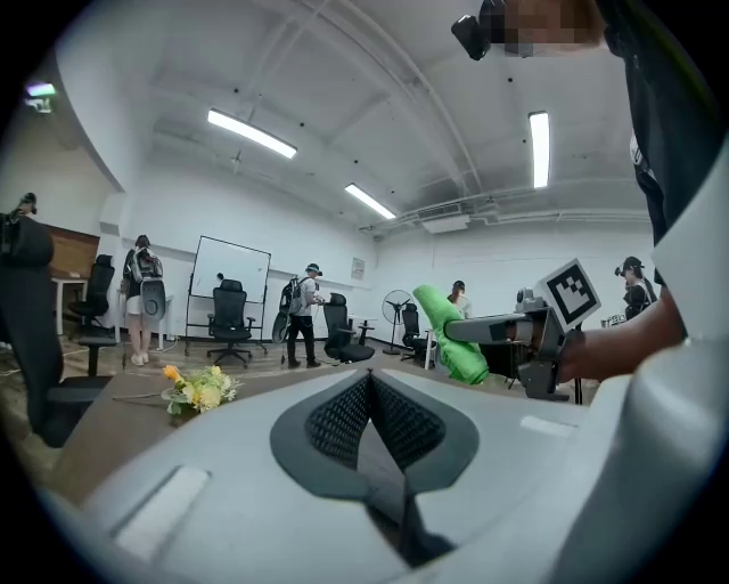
(1) Looking at this photo, is the point at (231, 288) or the green cloth seen at (464, 362) farther from where the picture was taken?
Solution: From the camera's viewpoint, the farther of the point at (231, 288) and the green cloth seen at (464, 362) is the point at (231, 288).
(2) Give me the depth of the point at (501, 171).
Solution: The point at (501, 171) has a depth from the camera of 2.13 meters.
(3) Please tell me the depth of the point at (404, 288) as seen from the camera.
Solution: As far as I can tell, the point at (404, 288) is 4.18 meters from the camera.
(4) Which of the two, the point at (488, 305) or the point at (471, 154), is further from the camera?
Solution: For the point at (488, 305) versus the point at (471, 154), the deeper object is the point at (488, 305).
(5) Let me know whether the point at (484, 281) is farther from the camera than 2 meters.
Solution: yes
(6) depth from camera for the point at (342, 323)
Solution: Looking through the camera, the point at (342, 323) is about 2.25 meters away.
(7) What is the direct line distance between the point at (488, 305) and the green cloth seen at (464, 362)?
Solution: Taking depth into account, the point at (488, 305) and the green cloth seen at (464, 362) are 3.50 meters apart.
